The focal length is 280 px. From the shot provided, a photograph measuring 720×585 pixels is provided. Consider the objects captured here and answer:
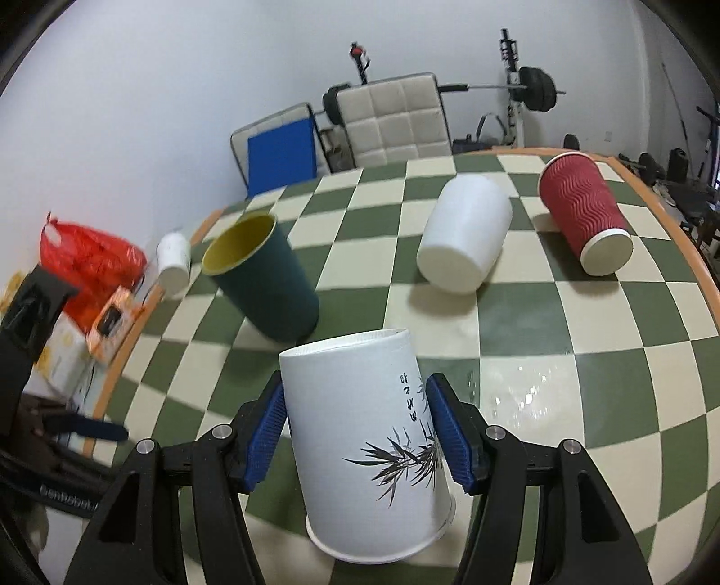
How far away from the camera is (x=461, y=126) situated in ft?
5.362

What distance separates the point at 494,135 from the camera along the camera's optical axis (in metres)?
1.599

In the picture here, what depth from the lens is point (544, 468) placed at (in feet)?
0.184

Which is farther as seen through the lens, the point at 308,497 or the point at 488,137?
the point at 488,137

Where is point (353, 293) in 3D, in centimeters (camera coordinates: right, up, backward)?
(-0.5, 1.3, -28.7)

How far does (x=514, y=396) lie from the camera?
0.576ft

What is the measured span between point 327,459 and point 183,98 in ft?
4.071

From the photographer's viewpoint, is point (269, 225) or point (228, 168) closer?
point (269, 225)

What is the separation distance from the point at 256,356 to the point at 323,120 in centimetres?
196.0

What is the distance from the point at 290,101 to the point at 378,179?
163.3cm

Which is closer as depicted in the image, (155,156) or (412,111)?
(155,156)

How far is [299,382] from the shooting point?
0.092 m

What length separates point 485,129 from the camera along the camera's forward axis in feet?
5.204

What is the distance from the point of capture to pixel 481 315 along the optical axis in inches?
8.92

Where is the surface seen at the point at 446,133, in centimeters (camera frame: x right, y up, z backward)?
(31.7, 62.0, -82.5)

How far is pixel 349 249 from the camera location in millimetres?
335

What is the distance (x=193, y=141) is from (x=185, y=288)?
2.614ft
